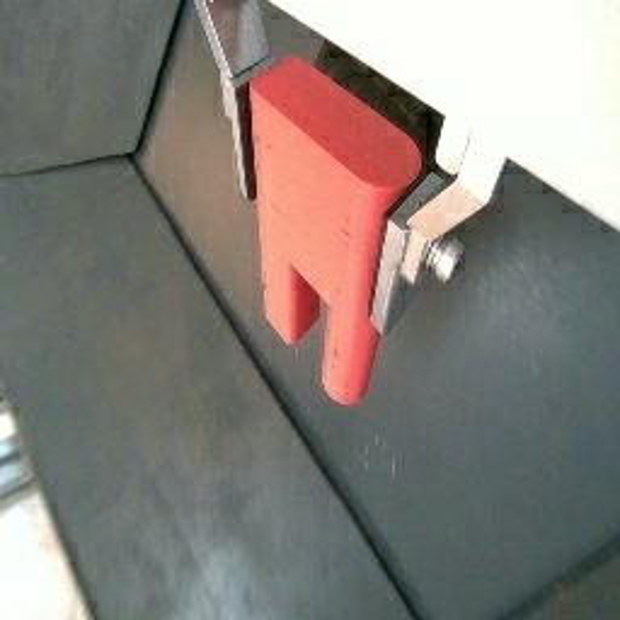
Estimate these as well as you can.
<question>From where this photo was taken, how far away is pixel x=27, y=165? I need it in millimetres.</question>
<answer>approximately 448 mm</answer>
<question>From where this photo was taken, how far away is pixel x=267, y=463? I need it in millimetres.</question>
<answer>approximately 342 mm</answer>
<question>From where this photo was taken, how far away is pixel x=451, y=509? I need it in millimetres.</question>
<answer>approximately 288 mm</answer>
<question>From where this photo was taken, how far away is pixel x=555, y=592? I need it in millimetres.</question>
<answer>approximately 247 mm</answer>
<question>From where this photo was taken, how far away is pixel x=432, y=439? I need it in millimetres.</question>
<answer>approximately 291 mm</answer>
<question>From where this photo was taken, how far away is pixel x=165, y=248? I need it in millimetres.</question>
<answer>approximately 416 mm</answer>
